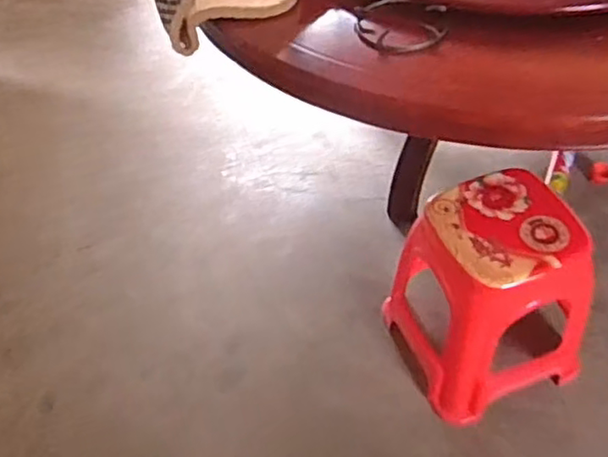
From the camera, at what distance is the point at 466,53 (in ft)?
4.14

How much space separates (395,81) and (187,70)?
4.593ft

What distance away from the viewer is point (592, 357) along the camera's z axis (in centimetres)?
154.7

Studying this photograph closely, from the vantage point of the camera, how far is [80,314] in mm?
1797

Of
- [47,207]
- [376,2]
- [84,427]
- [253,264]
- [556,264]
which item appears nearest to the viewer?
[556,264]

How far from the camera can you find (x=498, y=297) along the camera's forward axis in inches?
51.08

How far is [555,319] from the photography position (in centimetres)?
158.5

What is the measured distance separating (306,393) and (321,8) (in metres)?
0.91

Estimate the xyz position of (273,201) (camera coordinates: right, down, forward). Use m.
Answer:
(-0.093, -0.082, 1.968)

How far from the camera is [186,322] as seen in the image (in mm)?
1756

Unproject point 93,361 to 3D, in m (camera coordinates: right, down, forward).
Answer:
(-0.552, 0.348, 1.710)

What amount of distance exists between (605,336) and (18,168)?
175.2 cm

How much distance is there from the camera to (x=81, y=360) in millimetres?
1710

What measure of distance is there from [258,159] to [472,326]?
991mm

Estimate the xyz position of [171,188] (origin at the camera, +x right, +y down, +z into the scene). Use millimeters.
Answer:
(-421, -126, 2069)

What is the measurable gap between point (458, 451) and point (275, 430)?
1.382ft

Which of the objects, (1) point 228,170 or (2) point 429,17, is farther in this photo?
(1) point 228,170

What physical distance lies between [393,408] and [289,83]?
78.8 centimetres

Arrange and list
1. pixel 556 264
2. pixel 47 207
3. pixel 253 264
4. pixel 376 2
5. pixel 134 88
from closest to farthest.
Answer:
pixel 556 264
pixel 376 2
pixel 253 264
pixel 47 207
pixel 134 88

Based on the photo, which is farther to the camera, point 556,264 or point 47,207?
point 47,207

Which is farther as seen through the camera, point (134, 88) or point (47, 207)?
point (134, 88)

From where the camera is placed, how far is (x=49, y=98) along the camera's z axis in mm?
2378

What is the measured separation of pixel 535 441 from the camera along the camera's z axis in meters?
1.46
